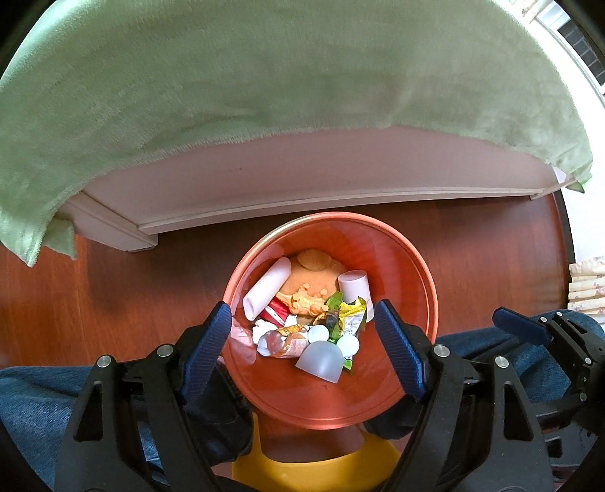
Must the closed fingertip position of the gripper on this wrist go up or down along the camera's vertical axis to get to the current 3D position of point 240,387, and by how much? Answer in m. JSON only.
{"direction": "down", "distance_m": 0.098}

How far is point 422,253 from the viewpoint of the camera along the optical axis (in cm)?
55.6

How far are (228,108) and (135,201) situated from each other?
21.6 centimetres

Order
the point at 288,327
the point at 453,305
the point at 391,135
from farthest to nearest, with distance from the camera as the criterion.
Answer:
the point at 453,305
the point at 288,327
the point at 391,135

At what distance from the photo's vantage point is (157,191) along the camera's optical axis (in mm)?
244

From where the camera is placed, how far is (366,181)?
13.99 inches

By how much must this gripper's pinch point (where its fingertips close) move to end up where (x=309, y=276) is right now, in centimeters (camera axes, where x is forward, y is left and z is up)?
(23.3, -0.9, -1.3)

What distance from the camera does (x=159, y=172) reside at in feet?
0.669

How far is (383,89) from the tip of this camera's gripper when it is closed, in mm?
159

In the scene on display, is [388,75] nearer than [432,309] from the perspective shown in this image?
Yes

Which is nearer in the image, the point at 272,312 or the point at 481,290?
the point at 272,312

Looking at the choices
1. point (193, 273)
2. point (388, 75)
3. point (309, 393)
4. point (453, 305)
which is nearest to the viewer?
point (388, 75)

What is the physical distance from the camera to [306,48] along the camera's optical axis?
0.093 metres

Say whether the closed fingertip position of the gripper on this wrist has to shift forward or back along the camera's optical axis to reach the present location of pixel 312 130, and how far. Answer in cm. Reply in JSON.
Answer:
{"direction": "forward", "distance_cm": 5.0}

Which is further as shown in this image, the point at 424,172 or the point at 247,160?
the point at 424,172

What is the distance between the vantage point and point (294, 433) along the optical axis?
1.330 feet

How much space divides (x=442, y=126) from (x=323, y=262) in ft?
0.858

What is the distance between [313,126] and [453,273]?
605mm

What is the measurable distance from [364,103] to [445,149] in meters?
0.181

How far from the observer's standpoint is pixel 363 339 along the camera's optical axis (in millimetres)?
320

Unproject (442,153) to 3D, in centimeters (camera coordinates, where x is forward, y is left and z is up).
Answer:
(26.6, -19.4, 12.9)

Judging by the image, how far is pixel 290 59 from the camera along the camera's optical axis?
100 millimetres

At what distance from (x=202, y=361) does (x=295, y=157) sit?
0.731ft

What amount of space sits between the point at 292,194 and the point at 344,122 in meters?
0.195

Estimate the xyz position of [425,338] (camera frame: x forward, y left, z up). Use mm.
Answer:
(82, -51, -38)

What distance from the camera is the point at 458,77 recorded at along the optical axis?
4.34 inches

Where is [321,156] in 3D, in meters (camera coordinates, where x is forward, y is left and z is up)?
(0.253, -0.020, 0.102)
